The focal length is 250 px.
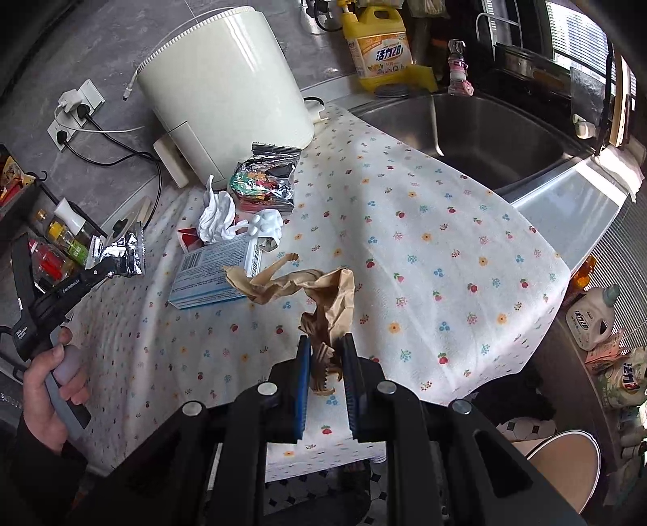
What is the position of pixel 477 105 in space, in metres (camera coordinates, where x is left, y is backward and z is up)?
(-0.315, -0.341, 0.350)

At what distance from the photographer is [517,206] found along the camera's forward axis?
18.1cm

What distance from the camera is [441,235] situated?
0.183 metres

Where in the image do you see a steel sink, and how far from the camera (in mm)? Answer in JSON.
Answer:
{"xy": [485, 134], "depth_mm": 372}

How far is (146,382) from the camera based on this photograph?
0.204 metres

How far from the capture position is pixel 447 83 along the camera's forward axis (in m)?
0.368

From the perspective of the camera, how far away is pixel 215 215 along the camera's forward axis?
24.1 cm

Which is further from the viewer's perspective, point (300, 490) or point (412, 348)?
point (300, 490)

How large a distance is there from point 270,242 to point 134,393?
235mm

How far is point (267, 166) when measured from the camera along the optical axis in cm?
25.6

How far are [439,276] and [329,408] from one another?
0.120 metres

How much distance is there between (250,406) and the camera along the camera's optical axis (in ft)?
0.219

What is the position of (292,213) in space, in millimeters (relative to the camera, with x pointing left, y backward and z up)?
(34, -268, 71)

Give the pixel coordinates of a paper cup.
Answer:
[562,465]

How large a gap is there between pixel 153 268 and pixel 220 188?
163 millimetres

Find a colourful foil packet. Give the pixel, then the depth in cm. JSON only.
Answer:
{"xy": [263, 182], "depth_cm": 26.9}

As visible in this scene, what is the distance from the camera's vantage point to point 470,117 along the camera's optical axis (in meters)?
0.371

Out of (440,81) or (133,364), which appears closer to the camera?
(133,364)

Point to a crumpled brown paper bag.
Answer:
[307, 291]

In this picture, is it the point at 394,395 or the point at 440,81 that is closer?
the point at 394,395

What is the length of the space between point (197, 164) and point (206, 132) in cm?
6.1
